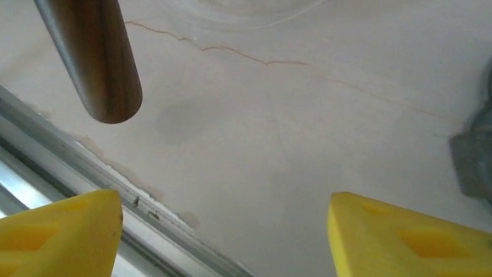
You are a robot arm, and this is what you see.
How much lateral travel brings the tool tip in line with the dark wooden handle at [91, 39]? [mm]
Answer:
left by 36 mm
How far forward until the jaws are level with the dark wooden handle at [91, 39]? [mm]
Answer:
about 16 mm
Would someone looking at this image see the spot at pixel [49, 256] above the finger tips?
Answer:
no
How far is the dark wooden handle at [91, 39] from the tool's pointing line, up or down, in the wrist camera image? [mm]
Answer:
up by 44 mm
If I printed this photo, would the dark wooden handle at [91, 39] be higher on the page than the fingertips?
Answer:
yes
